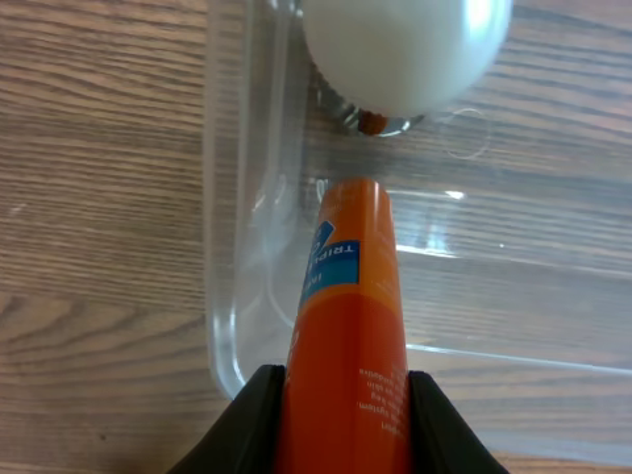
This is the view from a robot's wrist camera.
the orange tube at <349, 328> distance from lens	8.8 centimetres
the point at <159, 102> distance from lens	17.8 centimetres
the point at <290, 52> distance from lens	16.6 centimetres
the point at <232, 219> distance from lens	19.6 centimetres
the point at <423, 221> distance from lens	19.0 centimetres
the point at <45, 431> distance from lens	25.7 centimetres
